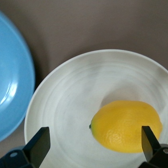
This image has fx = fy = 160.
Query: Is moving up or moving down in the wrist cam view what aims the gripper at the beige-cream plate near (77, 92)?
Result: Up
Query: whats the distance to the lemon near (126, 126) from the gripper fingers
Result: 3.3 centimeters
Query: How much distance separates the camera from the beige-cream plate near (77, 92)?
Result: 21.5 centimeters
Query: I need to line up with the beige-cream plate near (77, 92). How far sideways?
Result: Left 2.8 centimeters
